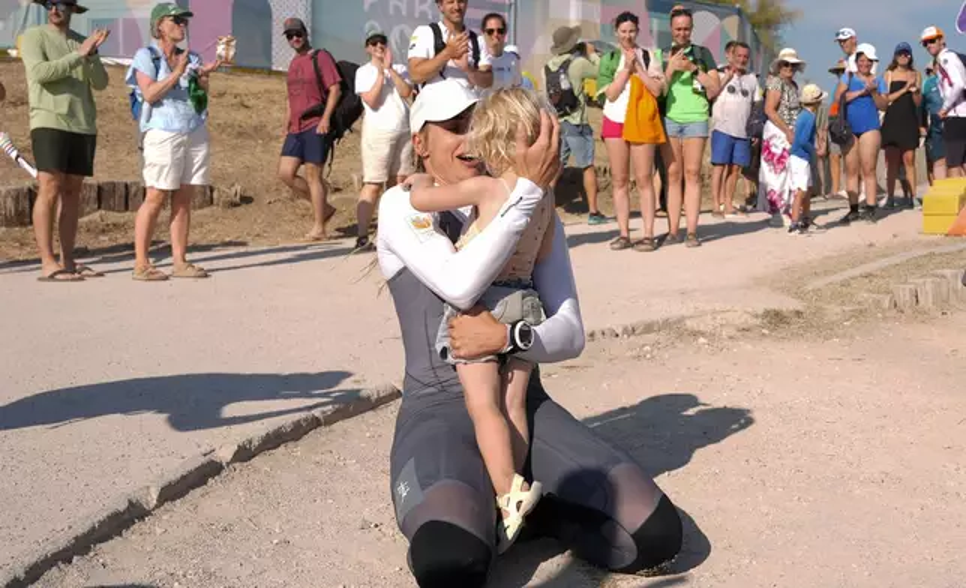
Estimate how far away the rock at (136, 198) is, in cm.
1278.1
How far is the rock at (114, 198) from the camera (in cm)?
1265.6
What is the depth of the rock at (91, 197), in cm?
1245.3
